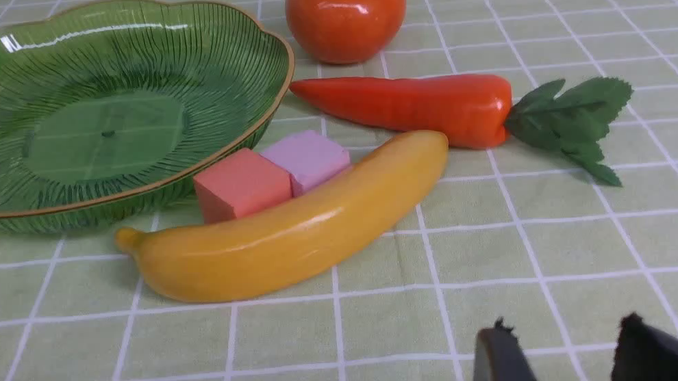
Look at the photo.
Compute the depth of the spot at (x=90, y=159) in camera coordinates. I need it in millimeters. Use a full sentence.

Measured from the camera, the spot at (x=90, y=159) is 386 mm away.

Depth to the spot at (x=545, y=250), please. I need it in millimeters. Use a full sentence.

The z-distance from the camera to the spot at (x=545, y=250) is 305 mm.

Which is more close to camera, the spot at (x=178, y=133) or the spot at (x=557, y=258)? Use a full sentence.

Weighing the spot at (x=178, y=133) against the spot at (x=557, y=258) for camera distance, the nearer is the spot at (x=557, y=258).

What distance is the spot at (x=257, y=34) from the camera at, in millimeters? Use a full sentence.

The depth of the spot at (x=257, y=34) is 437 mm.

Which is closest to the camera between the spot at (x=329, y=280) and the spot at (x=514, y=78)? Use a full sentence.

Of the spot at (x=514, y=78) and the spot at (x=329, y=280), the one nearer the lens is the spot at (x=329, y=280).

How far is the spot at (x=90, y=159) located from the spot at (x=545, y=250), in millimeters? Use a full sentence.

The distance separating the spot at (x=90, y=159) and the spot at (x=545, y=250) is roughly 272 mm.

